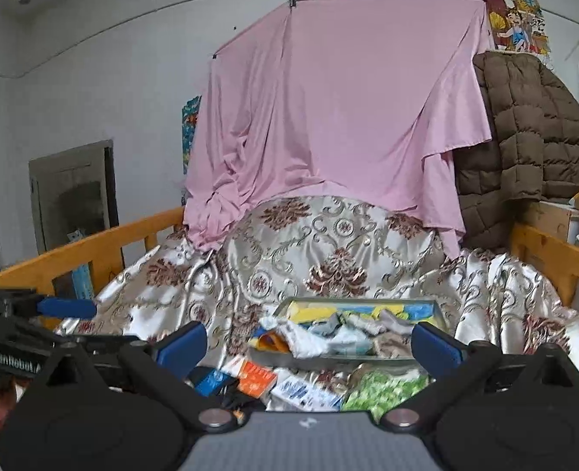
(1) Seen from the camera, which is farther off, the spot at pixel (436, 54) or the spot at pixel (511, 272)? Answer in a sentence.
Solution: The spot at pixel (436, 54) is the farther one.
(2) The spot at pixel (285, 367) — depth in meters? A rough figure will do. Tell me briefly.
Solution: Looks like 0.53 m.
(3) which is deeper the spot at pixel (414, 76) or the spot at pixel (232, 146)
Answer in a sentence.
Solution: It's the spot at pixel (232, 146).
